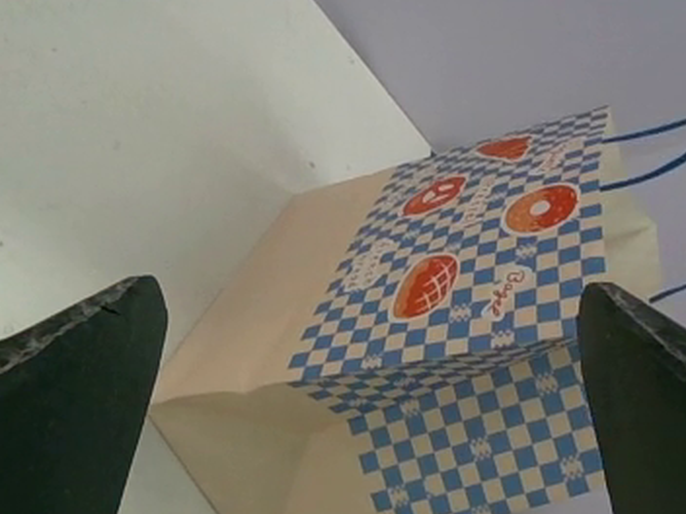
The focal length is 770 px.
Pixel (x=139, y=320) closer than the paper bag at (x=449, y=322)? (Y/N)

Y.

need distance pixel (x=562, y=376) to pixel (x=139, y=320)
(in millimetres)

Around 313 millimetres.

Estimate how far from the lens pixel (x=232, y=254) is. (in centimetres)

Around 57.9 centimetres.

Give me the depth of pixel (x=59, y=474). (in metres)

Around 0.111 metres.

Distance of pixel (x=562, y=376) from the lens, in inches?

Around 16.1 inches.

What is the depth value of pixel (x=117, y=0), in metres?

Around 0.540 metres.

